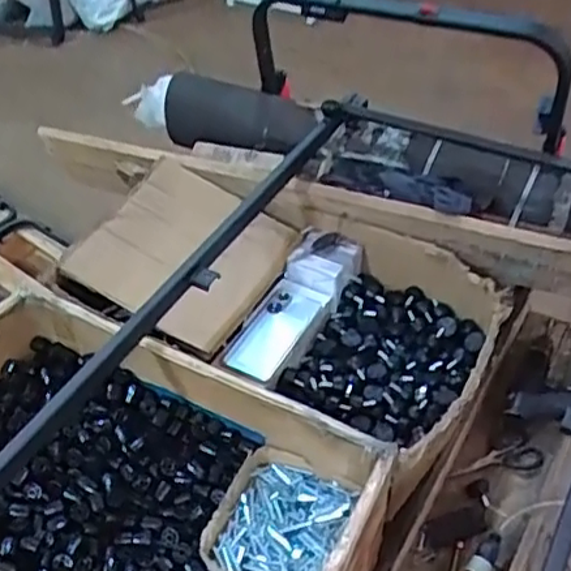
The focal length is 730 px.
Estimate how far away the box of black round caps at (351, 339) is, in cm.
95.1
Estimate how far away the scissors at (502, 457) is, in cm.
95.2
